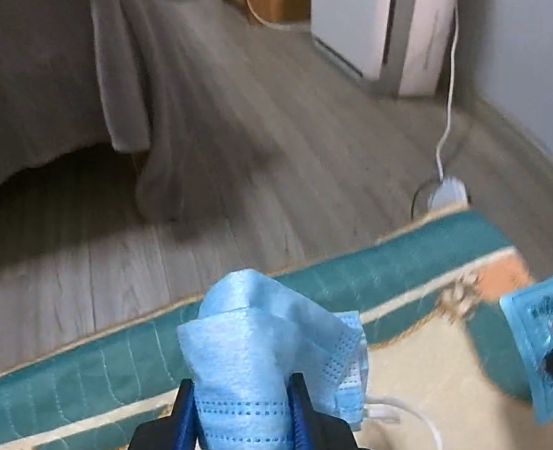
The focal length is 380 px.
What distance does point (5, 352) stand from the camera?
44.7 cm

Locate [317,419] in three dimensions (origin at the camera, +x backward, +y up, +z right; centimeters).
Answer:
(-8.3, -4.6, 1.1)

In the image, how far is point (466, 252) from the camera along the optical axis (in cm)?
28.1

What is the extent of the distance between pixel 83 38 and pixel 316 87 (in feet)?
2.170

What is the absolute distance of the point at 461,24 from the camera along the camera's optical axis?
85.8 cm

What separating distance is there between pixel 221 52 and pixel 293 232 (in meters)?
0.800

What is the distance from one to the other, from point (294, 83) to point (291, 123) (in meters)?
0.207

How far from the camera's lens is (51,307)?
50.5 cm

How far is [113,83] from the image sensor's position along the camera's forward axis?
0.451m

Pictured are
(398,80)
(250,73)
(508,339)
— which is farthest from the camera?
(250,73)

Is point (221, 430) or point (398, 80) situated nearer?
point (221, 430)

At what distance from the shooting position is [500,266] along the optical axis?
27.8cm

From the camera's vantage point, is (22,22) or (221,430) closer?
(221,430)

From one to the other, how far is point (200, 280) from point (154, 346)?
0.327 metres

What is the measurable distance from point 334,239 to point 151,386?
44.2 centimetres

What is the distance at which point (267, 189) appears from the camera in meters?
0.684

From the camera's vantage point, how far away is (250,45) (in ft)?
3.888

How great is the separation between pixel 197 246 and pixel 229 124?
1.146ft

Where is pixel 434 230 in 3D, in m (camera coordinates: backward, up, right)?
(-0.296, 0.000, 0.129)

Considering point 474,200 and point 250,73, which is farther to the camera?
point 250,73

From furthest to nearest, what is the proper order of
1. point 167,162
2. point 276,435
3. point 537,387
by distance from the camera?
point 167,162
point 537,387
point 276,435

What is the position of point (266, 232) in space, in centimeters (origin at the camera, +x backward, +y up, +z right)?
(-61.3, -1.2, -1.6)

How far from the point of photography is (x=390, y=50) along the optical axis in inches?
33.70
